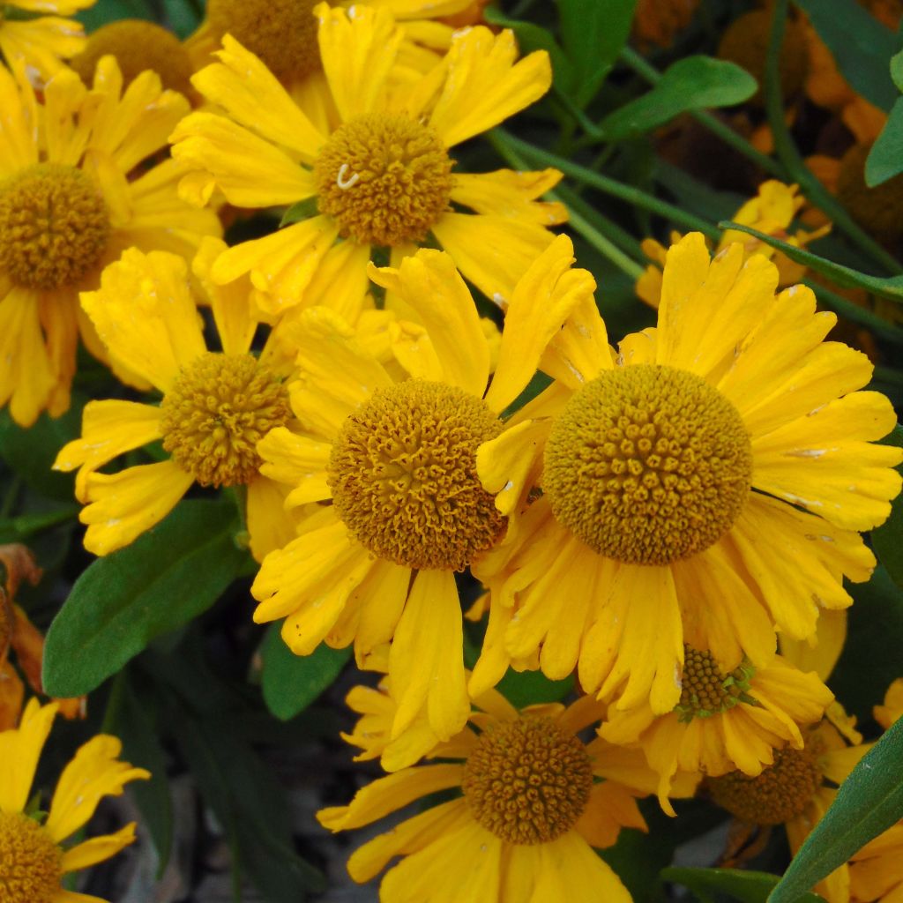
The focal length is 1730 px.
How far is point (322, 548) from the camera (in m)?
0.183
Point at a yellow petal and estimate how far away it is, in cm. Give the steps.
Pixel: (536, 317)
Edge pixels: (493, 409), (572, 245)
Size in pixels = sqrt((572 - 493)^2 + (409 - 245)^2) = 182 px
True size ≈ 1.8 cm
Depth = focal length * true size / size in pixels = 1730 * 1.8 / 182 = 17.1 cm
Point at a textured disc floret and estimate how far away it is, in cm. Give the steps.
Pixel: (647, 465)
Edge pixels: (544, 474), (750, 454)
Size in pixels = sqrt((750 - 544)^2 + (474 - 454)^2) = 207 px
True size ≈ 2.0 cm
Depth = focal length * true size / size in pixels = 1730 * 2.0 / 207 = 16.7 cm
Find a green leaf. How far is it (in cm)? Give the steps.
Pixel: (141, 596)
Edge pixels: (43, 681), (233, 515)
Size in pixels = sqrt((233 - 43)^2 + (681 - 515)^2) = 252 px
True size ≈ 3.1 cm
Depth = focal length * true size / size in pixels = 1730 * 3.1 / 252 = 21.3 cm
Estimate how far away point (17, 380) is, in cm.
23.3
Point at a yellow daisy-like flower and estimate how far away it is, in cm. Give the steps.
Pixel: (403, 471)
Edge pixels: (396, 735), (450, 257)
Size in pixels = sqrt((450 - 396)^2 + (735 - 257)^2) = 481 px
True size ≈ 5.0 cm
Depth = focal length * true size / size in pixels = 1730 * 5.0 / 481 = 18.0 cm
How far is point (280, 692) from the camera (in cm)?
21.8
